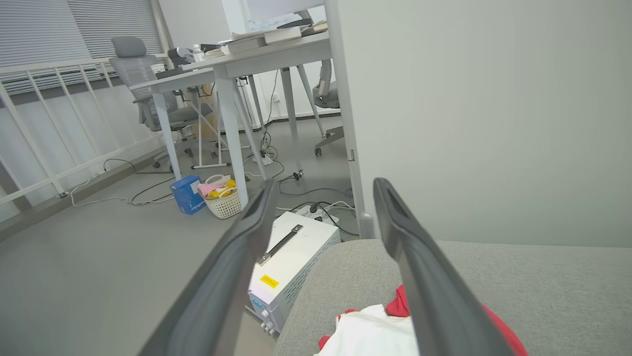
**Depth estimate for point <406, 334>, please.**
0.24 m

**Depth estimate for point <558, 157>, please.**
0.47 m

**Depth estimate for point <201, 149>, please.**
2.33 m

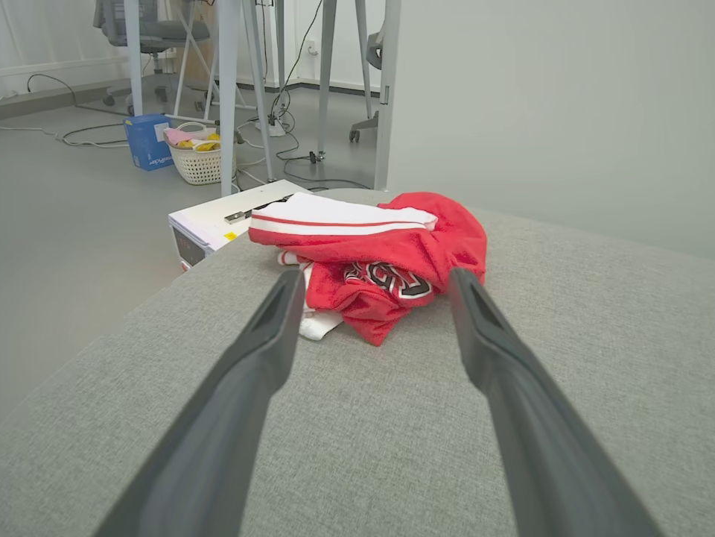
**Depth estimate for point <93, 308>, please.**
0.82 m

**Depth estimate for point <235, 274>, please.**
0.35 m

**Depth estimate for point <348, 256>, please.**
0.27 m

